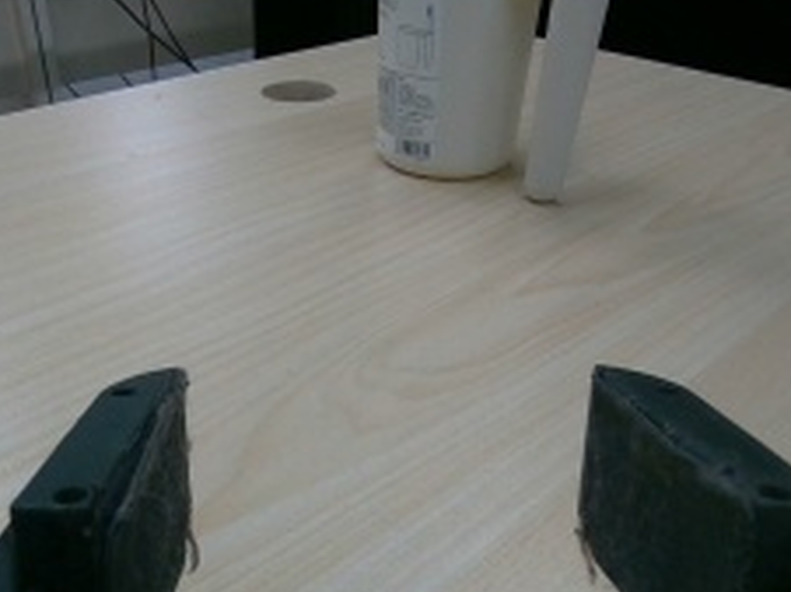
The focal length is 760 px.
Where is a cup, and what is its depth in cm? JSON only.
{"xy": [463, 54], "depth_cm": 33.2}
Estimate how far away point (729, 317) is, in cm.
27.5
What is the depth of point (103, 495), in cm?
7.1
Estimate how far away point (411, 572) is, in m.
0.180
